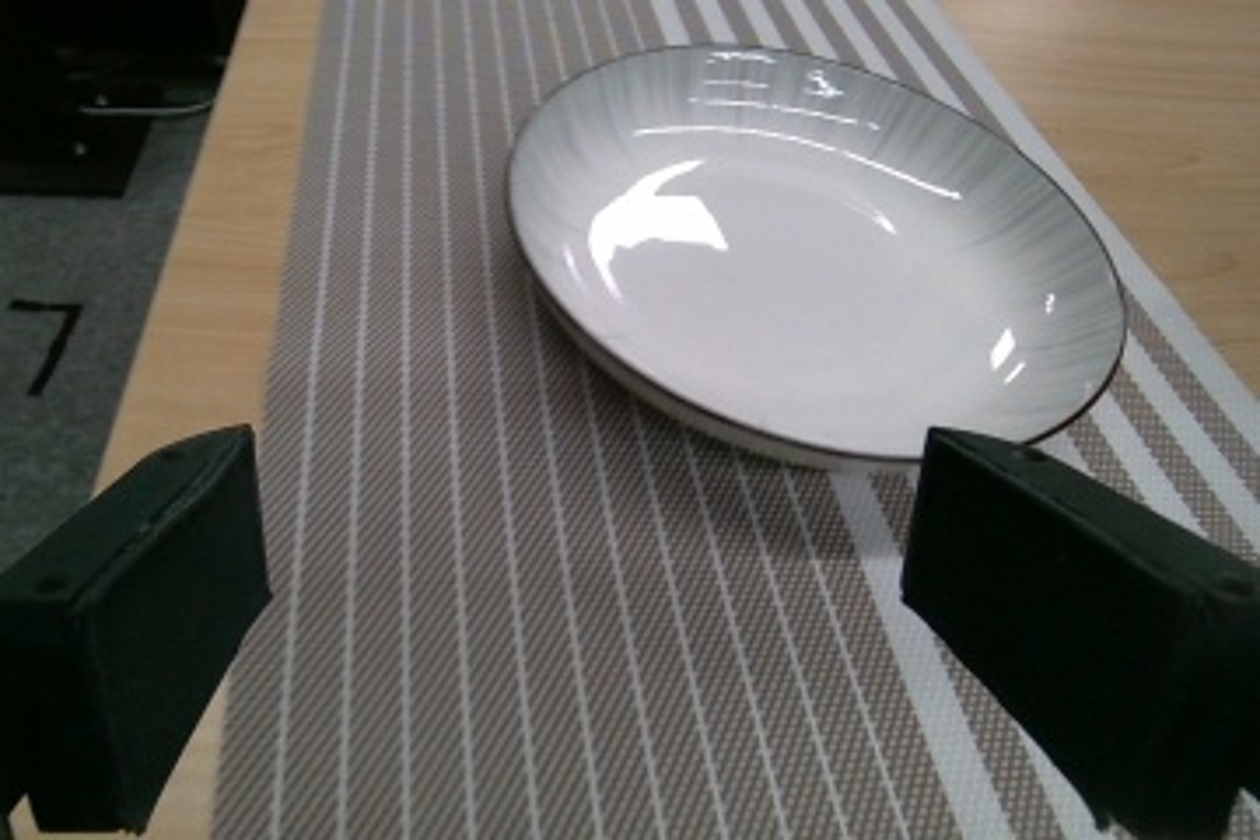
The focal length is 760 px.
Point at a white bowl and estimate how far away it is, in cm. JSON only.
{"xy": [820, 264], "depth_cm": 25.5}
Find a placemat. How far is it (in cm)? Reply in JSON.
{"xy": [586, 642], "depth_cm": 17.3}
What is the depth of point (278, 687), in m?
0.162
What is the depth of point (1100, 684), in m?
0.064
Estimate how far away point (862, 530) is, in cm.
19.6
